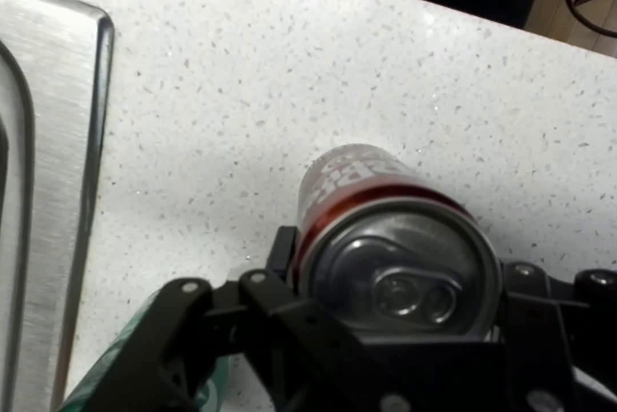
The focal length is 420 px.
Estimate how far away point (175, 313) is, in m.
0.104
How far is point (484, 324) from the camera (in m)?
0.130
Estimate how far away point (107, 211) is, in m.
0.220
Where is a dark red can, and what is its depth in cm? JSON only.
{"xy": [395, 264], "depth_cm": 12.7}
